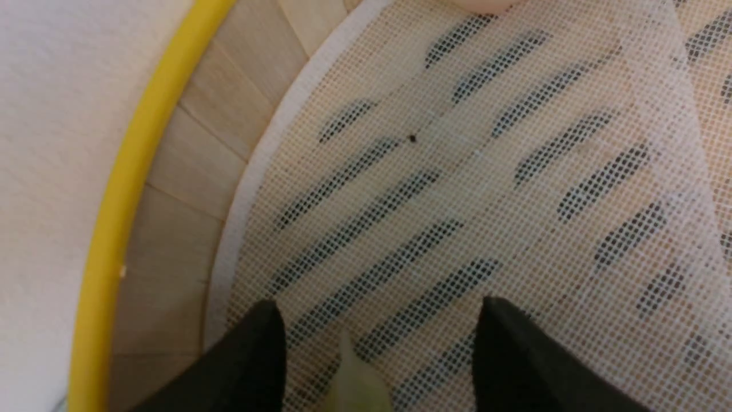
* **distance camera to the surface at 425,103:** 144 mm
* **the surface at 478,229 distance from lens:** 132 mm
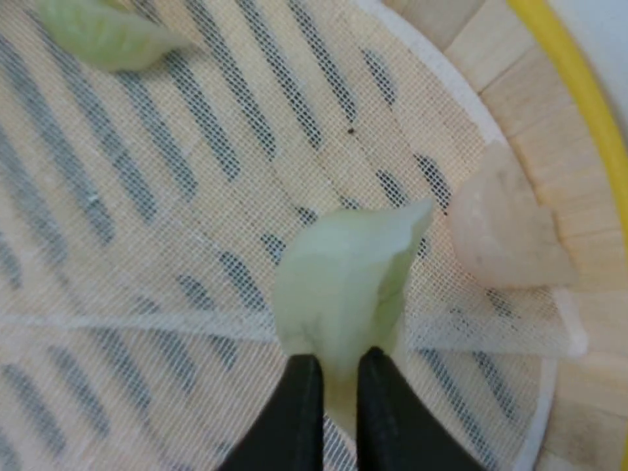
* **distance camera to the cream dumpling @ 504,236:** 182 mm
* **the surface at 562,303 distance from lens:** 178 mm
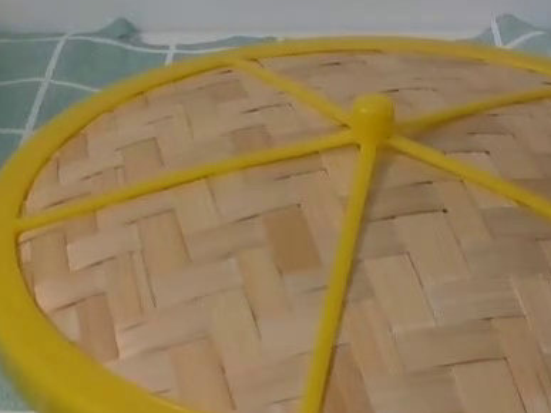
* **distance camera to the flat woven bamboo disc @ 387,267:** 380 mm
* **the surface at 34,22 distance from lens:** 600 mm
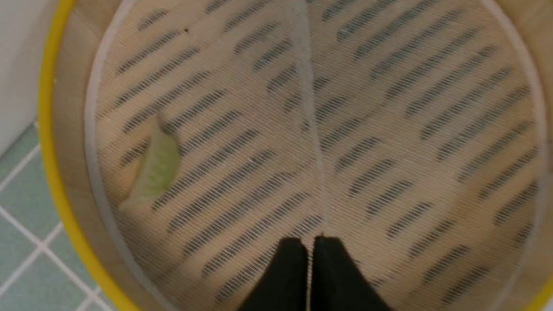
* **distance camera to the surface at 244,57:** 280 mm
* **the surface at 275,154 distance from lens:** 264 mm
